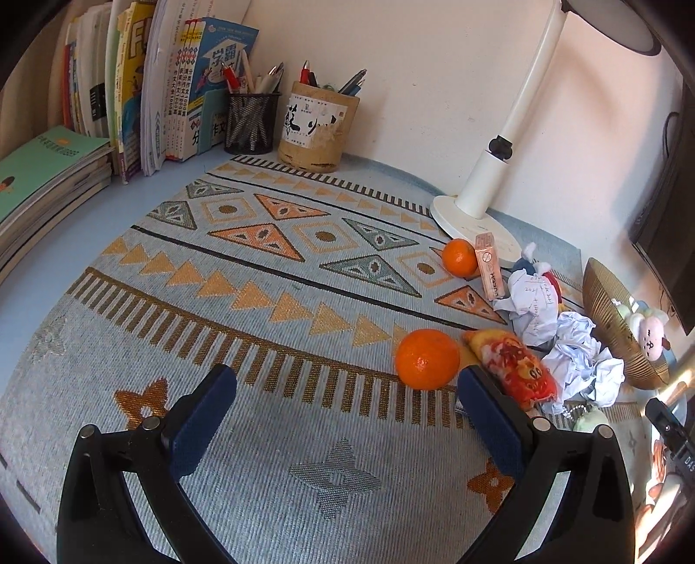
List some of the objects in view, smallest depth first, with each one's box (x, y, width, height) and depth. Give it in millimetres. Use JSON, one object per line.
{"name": "orange fruit", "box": [395, 329, 65, 61], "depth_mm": 136}
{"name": "crumpled white paper", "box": [493, 270, 65, 76], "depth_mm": 192}
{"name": "orange fruit", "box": [441, 239, 37, 39], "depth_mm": 238}
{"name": "pen", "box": [222, 63, 19, 31], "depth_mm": 272}
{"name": "wooden pen holder", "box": [278, 81, 82, 92], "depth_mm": 292}
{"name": "black mesh pen holder", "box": [225, 92, 55, 62], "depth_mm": 310}

